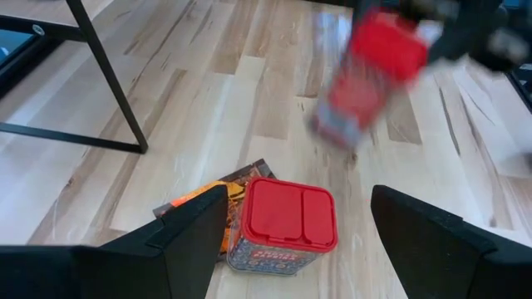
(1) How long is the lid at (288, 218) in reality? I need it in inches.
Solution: Approximately 2.5 inches
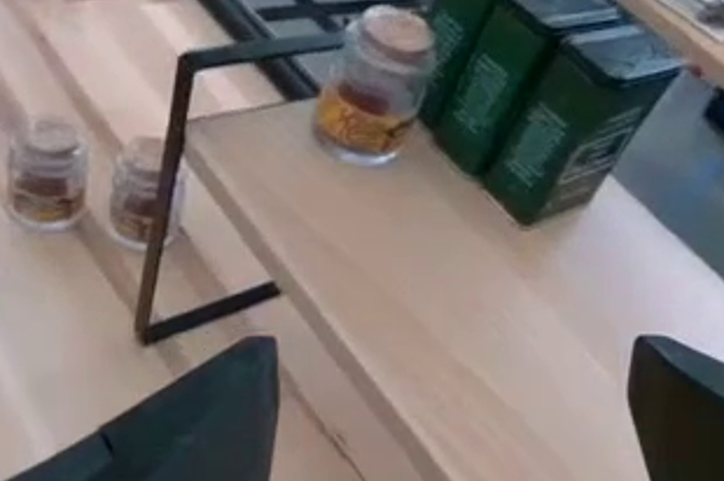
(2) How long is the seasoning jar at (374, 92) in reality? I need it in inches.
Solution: Approximately 2.6 inches
